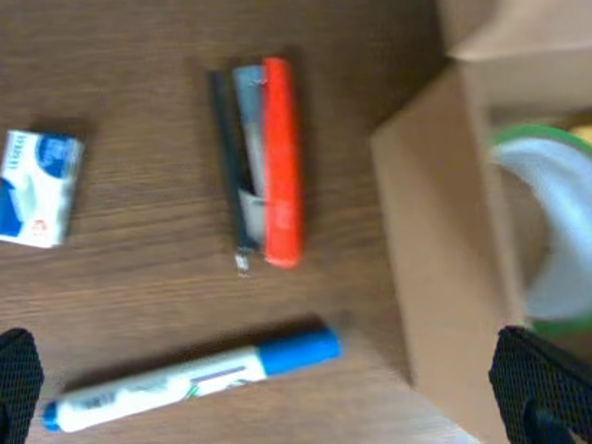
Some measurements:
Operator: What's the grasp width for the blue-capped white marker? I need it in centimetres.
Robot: Close to 1.7 cm.
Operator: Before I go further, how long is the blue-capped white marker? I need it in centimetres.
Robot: close to 14.1 cm
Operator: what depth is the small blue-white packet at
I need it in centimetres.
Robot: Roughly 22.0 cm.
